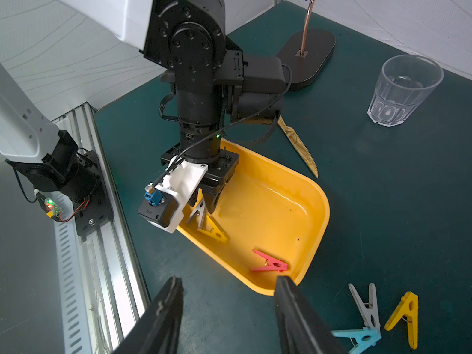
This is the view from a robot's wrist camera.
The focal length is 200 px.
> What movement along the gripper's own three axes takes its tips to the light blue clothespin at (361, 338)? I need it in centimeters.
Estimate: 17.1 cm to the right, 19.2 cm down and 8.1 cm forward.
> how far left-right is the red clothespin at (271, 263) relative to the hand
I need it in centimeters.
Maybe 7.3 cm to the right.
> How much further along its pointing direction must the tool tip go to reach the level of the red clothespin at (271, 263)? I need it in centimeters.
That'd be 16.2 cm.
